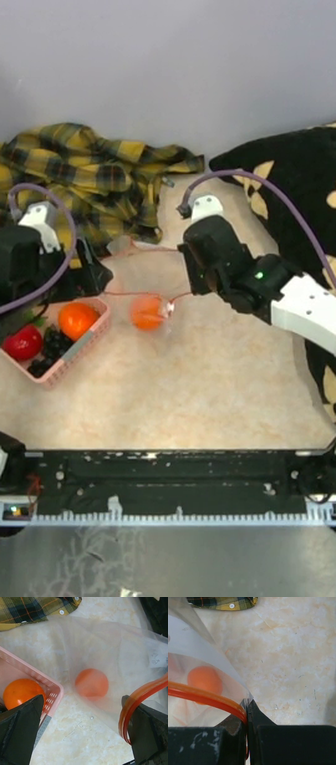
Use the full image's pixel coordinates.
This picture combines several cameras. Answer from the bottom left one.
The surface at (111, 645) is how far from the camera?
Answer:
429 mm.
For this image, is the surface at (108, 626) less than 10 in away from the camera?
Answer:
No.
